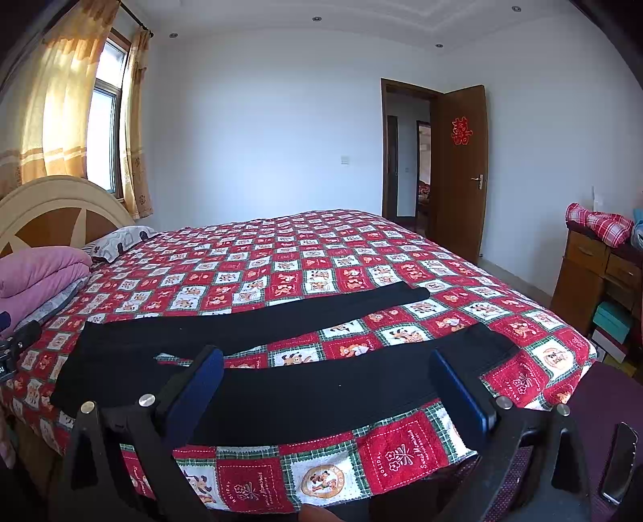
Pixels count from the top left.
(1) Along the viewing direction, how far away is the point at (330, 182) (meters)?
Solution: 2.491
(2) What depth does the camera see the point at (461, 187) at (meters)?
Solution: 2.334
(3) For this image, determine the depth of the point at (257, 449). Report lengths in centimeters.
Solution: 25.3
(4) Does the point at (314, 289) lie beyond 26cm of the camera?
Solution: Yes
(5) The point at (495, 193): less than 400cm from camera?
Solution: Yes
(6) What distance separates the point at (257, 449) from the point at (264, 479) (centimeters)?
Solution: 4.5
